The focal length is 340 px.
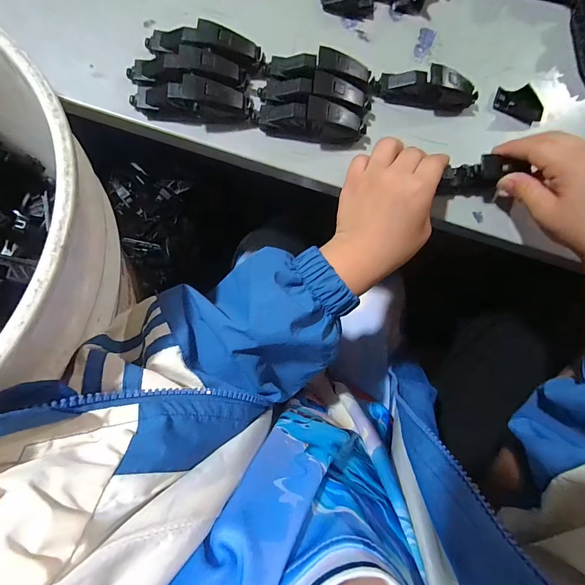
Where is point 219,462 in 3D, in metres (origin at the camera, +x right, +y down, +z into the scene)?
(-0.036, 0.084, 0.169)

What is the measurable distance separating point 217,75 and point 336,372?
307mm

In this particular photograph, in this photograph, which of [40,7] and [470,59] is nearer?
[40,7]

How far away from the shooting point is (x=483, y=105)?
0.275 meters

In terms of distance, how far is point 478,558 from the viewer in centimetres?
14.2

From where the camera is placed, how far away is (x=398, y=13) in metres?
0.277

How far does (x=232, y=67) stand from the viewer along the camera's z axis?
0.774 ft

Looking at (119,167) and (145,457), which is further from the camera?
(119,167)

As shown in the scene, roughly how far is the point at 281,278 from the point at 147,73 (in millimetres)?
169

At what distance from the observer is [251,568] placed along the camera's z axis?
0.123 metres

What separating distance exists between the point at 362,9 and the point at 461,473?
336mm

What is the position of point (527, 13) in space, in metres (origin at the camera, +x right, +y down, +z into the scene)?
(0.205, -0.243, 0.297)

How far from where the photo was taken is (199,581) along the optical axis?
0.118m

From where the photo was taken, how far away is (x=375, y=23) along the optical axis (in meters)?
0.274

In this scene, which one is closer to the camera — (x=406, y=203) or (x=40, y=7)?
(x=406, y=203)

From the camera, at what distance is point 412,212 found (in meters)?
0.209

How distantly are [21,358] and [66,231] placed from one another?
0.200 ft

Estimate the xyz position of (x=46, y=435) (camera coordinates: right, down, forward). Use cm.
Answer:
(-10.6, 6.1, 14.7)

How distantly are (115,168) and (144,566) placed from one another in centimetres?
64.5

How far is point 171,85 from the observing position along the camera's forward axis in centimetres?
22.3

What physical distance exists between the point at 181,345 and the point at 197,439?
0.201 ft

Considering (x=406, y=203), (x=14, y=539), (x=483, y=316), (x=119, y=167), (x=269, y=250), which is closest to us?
(x=14, y=539)

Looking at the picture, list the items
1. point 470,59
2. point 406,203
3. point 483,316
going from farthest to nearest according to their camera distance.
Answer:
point 483,316 > point 470,59 > point 406,203
